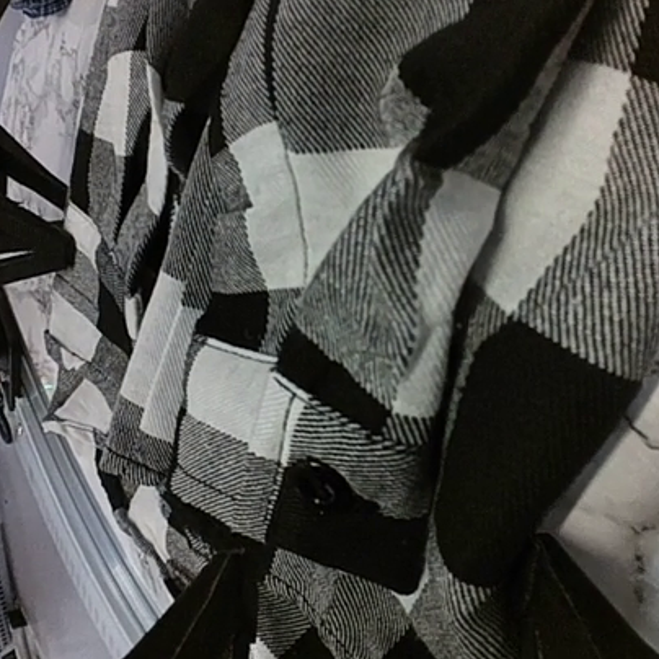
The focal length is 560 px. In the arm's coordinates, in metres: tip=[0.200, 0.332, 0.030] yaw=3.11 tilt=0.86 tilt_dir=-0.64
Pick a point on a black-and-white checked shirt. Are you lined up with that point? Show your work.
Black-and-white checked shirt: pixel (367, 126)
Going straight down, the gripper lands at: (397, 569)
Error right in the image ≈ -0.004 m
Error up in the image ≈ 0.081 m
Image right, in the arm's axes = (cos(yaw), sin(yaw)) = (cos(3.11), sin(3.11)) = (-1.000, 0.032)
Image up, in the arm's axes = (-sin(yaw), cos(yaw)) = (-0.032, -1.000)
Move = error right × image right + error up × image up = -0.004 × (-1.000, 0.032) + 0.081 × (-0.032, -1.000) = (0.001, -0.081) m
Target = tip + move = (0.200, 0.332) + (0.001, -0.081) = (0.201, 0.251) m
Length of the move = √(0.001² + (-0.081)²) = 0.081 m
Lined up (within 0.02 m)? 0.081 ≥ 0.02, so no
